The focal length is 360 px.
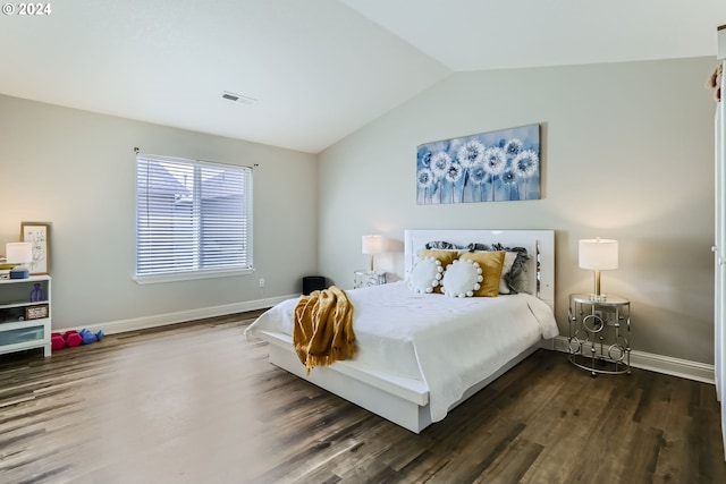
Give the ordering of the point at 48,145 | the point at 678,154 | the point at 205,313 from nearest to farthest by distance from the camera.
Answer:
the point at 678,154 < the point at 48,145 < the point at 205,313

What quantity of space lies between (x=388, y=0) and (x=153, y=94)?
8.51 ft

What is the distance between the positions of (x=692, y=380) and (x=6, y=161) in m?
6.40

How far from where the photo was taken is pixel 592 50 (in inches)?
118

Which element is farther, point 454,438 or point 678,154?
point 678,154

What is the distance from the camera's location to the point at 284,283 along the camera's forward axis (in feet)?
18.7

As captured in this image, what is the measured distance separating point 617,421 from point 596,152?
2283mm

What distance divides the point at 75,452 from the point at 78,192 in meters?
3.01

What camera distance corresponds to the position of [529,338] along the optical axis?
3.02 m

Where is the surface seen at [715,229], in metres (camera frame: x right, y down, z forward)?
(2.61, -0.09, 2.66)

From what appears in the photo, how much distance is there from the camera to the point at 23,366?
3.13m

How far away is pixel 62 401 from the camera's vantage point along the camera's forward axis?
8.17ft

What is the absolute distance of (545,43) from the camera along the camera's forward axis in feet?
9.91

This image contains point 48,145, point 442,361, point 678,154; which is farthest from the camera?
point 48,145

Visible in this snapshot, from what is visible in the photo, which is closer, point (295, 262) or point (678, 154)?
point (678, 154)

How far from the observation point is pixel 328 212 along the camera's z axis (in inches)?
233

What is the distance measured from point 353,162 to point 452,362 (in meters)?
3.86

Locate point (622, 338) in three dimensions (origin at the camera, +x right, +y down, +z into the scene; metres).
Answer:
(2.32, 0.86, 3.21)

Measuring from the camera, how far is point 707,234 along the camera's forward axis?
2816 millimetres

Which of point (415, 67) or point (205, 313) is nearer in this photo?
point (415, 67)

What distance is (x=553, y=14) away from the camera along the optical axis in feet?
8.30

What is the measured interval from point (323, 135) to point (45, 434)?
4.45 m

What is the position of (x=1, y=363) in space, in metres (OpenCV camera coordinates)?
(-3.22, 1.08, 3.20)
